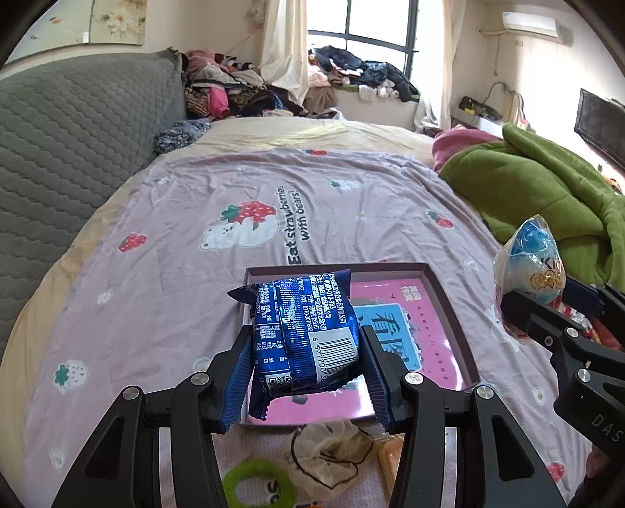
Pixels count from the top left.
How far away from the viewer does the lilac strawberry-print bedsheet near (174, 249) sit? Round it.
41 centimetres
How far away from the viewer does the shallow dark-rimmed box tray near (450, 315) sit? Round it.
32 centimetres
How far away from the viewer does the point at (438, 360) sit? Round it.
29 centimetres
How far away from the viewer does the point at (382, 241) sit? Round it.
47 centimetres
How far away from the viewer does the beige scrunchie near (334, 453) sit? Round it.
18 centimetres
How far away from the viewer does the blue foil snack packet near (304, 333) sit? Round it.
10 centimetres
